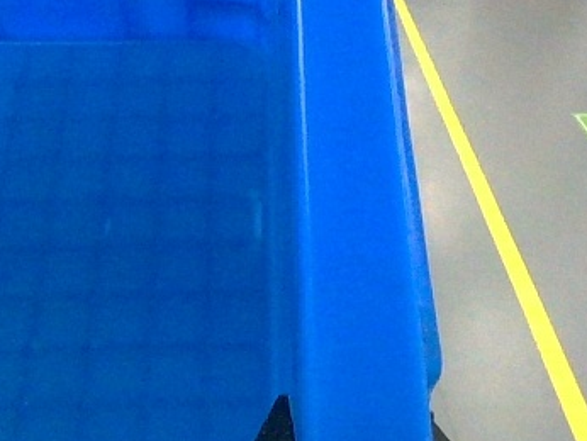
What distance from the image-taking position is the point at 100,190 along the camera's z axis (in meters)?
0.28

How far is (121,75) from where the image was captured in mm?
302

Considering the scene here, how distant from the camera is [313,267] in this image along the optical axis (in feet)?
0.28

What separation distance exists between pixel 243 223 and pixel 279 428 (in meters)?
0.19

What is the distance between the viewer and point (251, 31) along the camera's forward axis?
11.85 inches

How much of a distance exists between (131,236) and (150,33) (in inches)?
3.74

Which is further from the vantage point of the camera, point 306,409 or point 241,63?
point 241,63

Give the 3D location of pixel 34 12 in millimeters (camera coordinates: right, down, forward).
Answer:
(-110, -88, 293)

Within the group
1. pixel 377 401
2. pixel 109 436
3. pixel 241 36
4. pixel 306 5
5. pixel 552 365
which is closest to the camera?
pixel 377 401

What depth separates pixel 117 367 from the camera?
246 mm

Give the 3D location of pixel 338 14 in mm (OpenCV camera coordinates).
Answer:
(7, -33, 110)

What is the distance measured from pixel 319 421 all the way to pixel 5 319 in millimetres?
208

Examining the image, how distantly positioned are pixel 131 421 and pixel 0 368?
5.3 centimetres

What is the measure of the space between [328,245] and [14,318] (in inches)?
7.90

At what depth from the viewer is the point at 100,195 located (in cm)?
27.9

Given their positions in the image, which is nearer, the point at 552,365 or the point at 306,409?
the point at 306,409

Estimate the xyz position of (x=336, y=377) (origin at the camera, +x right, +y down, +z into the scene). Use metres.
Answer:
(0.005, 0.019, 0.080)

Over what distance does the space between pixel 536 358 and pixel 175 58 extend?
1.43m

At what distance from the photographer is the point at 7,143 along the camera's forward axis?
0.946 ft

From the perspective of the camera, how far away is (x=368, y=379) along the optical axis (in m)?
0.08

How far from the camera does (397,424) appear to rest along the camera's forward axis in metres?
0.08

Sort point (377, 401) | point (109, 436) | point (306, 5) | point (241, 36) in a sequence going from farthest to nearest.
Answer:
point (241, 36)
point (109, 436)
point (306, 5)
point (377, 401)

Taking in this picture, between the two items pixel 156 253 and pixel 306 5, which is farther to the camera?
pixel 156 253
